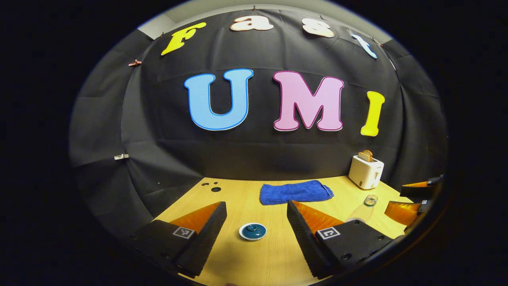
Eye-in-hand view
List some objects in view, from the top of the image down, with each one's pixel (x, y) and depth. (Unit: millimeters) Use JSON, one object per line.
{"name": "pink letter", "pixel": [295, 91], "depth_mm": 488}
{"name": "blue letter", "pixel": [201, 113], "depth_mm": 552}
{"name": "blue towel", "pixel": [312, 190], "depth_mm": 530}

